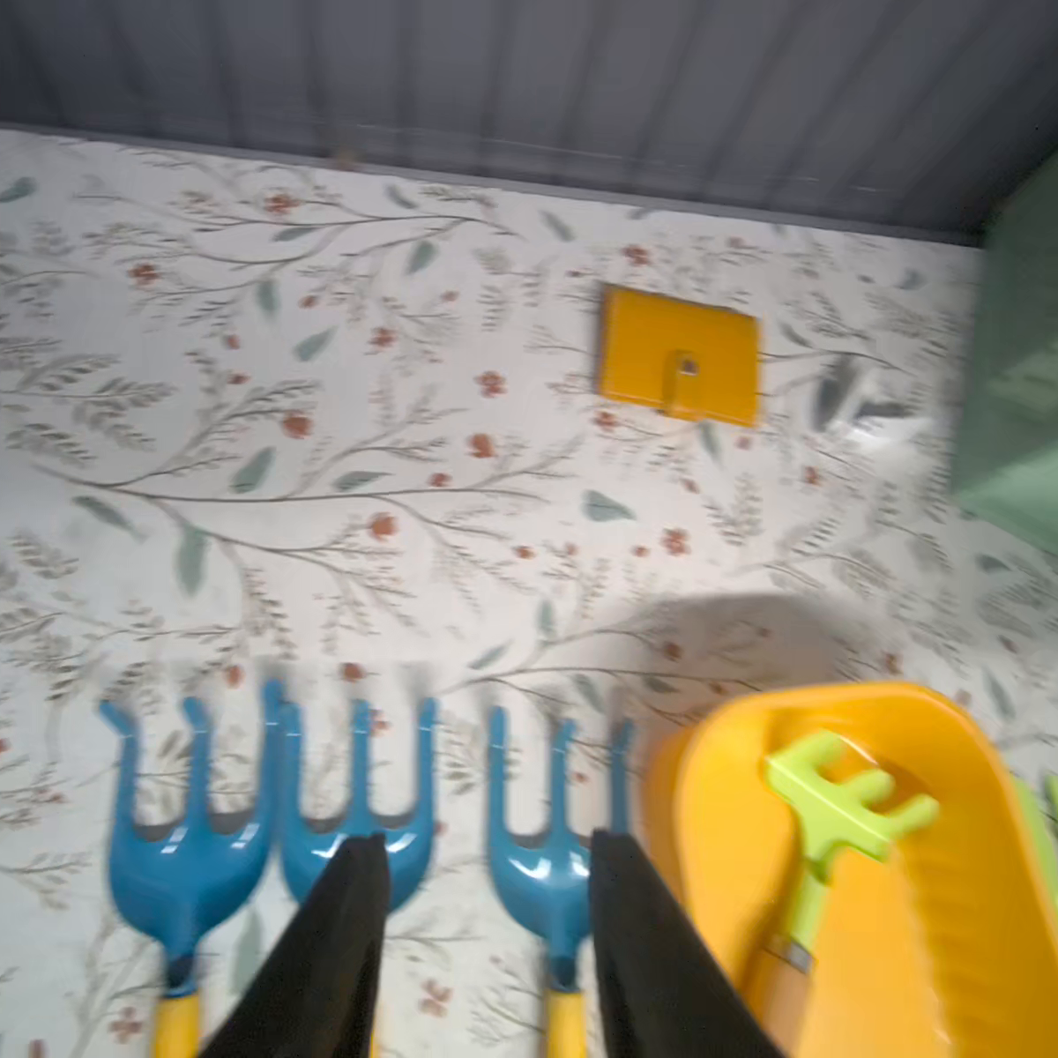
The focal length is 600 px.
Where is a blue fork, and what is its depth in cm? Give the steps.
Location: (183, 879)
Edge pixels: (109, 875), (263, 868)
Apparent size = sqrt((263 - 109)**2 + (875 - 868)**2) = 154 px
Actual size ~ 6.6 cm
Depth = focal length * actual size / apparent size = 600 * 6.6 / 154 = 25.7 cm
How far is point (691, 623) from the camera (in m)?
0.339
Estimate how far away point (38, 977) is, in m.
0.247
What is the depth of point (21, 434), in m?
0.311
